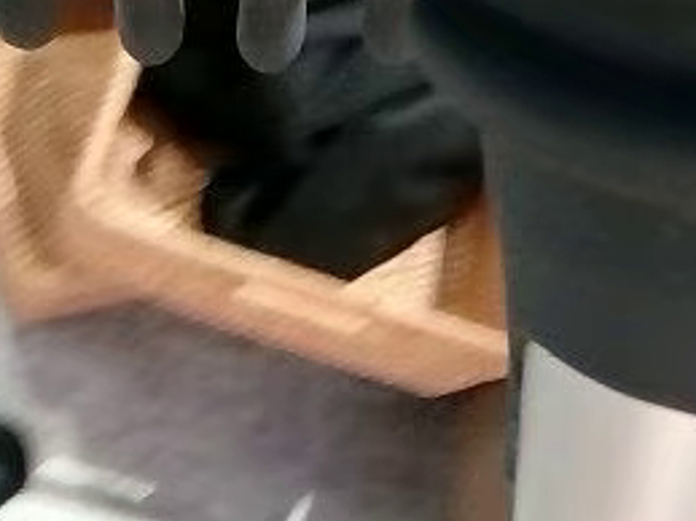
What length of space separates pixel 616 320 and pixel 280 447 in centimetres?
53.7

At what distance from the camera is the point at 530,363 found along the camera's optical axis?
81mm

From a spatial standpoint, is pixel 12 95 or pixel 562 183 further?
pixel 12 95

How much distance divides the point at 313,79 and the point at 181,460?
26.8 cm

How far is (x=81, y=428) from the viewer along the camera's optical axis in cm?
54.2

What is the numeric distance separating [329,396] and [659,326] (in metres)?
0.55

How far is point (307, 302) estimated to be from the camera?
437mm

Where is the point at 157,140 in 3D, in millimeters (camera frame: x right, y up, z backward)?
(-120, 76, -516)

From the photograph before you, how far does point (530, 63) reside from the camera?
0.215 feet

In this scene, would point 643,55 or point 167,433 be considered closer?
point 643,55

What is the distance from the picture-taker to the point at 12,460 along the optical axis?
1.666 ft

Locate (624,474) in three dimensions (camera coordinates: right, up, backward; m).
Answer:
(0.023, -0.018, -0.078)

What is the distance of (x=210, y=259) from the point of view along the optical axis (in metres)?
0.40

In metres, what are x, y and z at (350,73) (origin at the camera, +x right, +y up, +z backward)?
(0.001, 0.109, -0.495)

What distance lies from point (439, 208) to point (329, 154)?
0.09 metres

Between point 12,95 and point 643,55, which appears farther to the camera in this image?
point 12,95

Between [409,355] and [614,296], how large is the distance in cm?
43.1

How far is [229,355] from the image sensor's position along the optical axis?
0.59 m

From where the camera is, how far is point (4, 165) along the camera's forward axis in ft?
1.76

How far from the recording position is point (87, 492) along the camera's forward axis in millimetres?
533
